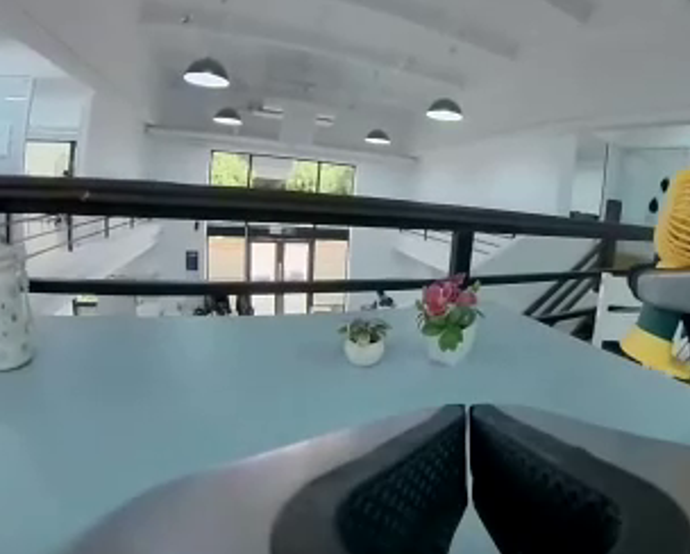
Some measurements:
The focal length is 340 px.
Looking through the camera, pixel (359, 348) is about 0.54 m away.
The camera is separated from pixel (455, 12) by 3.63 m.
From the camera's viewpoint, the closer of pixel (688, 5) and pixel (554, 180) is pixel (688, 5).
